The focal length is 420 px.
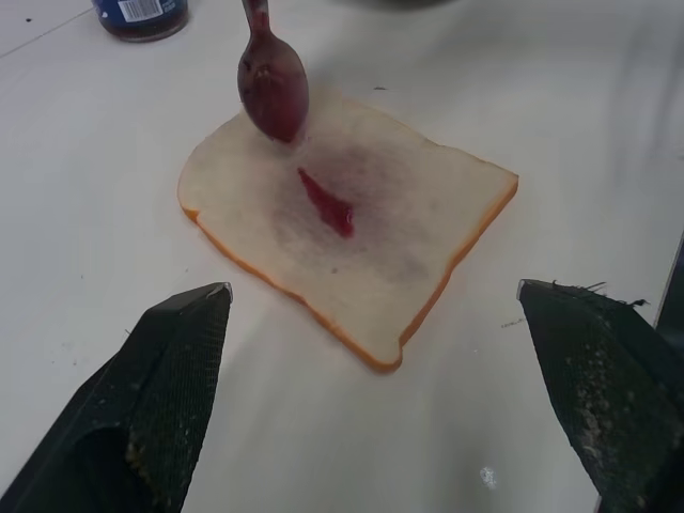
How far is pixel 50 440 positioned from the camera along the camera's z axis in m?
0.06

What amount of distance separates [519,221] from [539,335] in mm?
100

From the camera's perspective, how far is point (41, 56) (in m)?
0.27

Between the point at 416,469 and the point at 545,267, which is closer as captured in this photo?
the point at 416,469

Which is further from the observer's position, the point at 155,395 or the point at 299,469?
the point at 299,469

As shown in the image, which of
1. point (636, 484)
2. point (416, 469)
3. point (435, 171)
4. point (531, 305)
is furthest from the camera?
point (435, 171)

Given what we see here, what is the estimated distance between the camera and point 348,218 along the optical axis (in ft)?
0.59

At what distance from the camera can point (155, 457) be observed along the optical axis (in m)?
0.06

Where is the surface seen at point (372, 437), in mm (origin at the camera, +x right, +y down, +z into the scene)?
(10, 58, 137)

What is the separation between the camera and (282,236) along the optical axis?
0.18 m

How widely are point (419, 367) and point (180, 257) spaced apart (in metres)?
0.11

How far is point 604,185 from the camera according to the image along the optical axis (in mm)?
193

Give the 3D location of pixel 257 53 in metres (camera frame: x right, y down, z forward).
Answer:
(-0.032, -0.078, 0.160)

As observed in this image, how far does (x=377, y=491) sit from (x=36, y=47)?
327mm

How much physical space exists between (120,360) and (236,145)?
0.15m

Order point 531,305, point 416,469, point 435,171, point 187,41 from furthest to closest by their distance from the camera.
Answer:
1. point 187,41
2. point 435,171
3. point 416,469
4. point 531,305

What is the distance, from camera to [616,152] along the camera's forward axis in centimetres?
20.4

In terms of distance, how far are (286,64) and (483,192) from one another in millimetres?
98

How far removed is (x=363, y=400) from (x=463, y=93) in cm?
17.4

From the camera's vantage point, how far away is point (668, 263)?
6.69 inches

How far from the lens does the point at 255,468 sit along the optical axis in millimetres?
132

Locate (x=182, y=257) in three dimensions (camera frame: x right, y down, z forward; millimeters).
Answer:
(-68, -1, 179)
